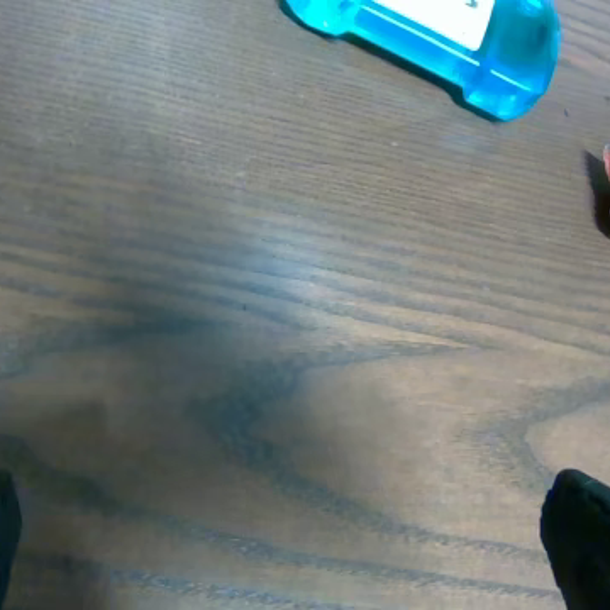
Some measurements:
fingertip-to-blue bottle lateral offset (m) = 0.092 right
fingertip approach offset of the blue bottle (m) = 0.206
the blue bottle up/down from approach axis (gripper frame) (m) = 0.071 up
